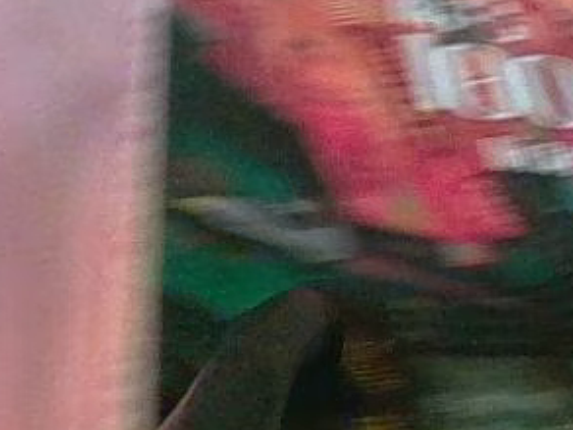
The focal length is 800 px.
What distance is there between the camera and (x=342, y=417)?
4.06 inches

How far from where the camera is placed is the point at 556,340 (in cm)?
12.0

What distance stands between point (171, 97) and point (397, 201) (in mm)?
41

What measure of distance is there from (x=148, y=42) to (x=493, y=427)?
0.083 meters

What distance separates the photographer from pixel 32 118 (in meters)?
0.113

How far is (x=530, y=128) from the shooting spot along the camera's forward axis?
16.0 cm

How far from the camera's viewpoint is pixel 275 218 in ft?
0.412

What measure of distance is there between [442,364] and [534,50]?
3.78 inches

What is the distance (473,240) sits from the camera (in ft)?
0.438

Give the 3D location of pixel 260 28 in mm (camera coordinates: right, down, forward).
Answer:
(-5, -36, 158)

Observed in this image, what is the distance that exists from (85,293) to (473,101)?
0.092 m

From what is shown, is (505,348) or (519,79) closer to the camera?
(505,348)

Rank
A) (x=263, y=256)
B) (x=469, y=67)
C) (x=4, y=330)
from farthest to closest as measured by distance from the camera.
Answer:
(x=469, y=67) → (x=263, y=256) → (x=4, y=330)

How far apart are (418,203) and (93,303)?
0.194 ft

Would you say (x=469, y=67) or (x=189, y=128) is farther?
(x=469, y=67)

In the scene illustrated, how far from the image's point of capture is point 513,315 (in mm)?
122

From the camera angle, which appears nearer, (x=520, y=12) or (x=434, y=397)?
(x=434, y=397)

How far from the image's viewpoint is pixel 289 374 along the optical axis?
8.3cm

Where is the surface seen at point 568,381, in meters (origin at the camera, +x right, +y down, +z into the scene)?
(0.042, 0.025, 0.113)

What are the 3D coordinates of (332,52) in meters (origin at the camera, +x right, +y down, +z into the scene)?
(0.010, -0.032, 0.161)

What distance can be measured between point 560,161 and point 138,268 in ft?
0.288

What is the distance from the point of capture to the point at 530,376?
4.45 inches

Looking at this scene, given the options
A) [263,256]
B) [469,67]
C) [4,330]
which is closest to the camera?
[4,330]
